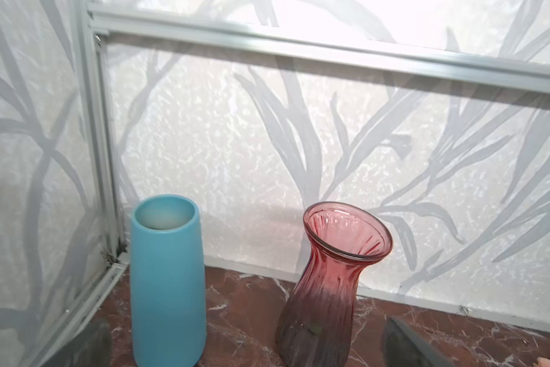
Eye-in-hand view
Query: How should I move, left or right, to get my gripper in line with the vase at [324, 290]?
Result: right
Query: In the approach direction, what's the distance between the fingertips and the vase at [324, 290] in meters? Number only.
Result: 0.171
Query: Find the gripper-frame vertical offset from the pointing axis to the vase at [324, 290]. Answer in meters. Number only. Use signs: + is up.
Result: -0.168
